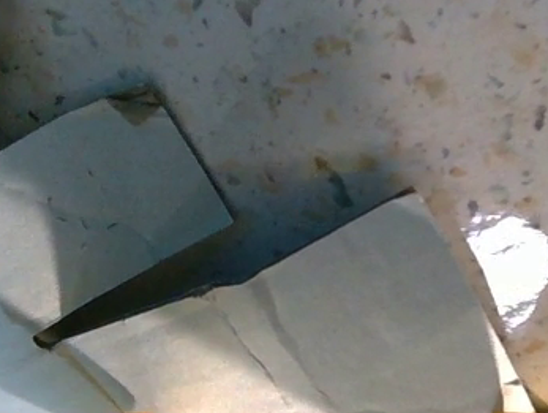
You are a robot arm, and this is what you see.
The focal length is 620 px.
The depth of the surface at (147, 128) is 8.2 cm.
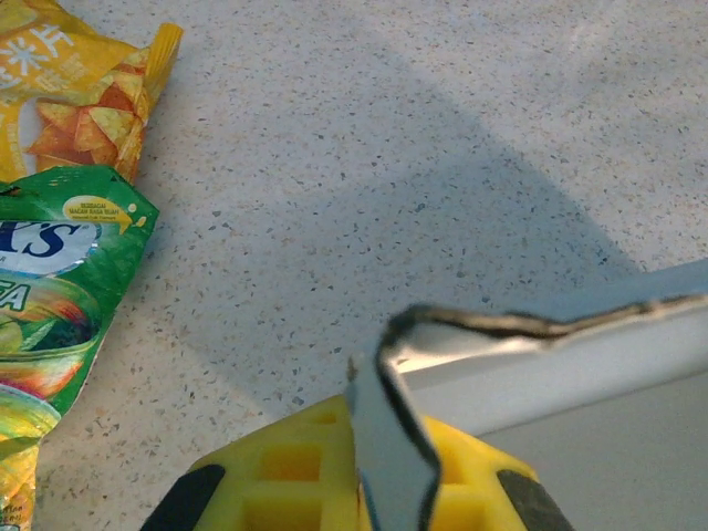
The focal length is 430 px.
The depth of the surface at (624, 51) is 32.3 cm.
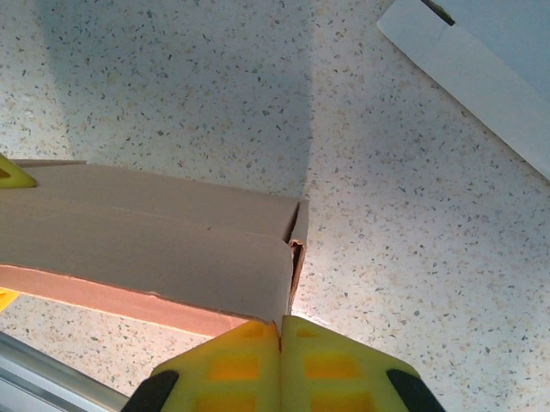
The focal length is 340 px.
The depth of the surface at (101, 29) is 21.7 cm.
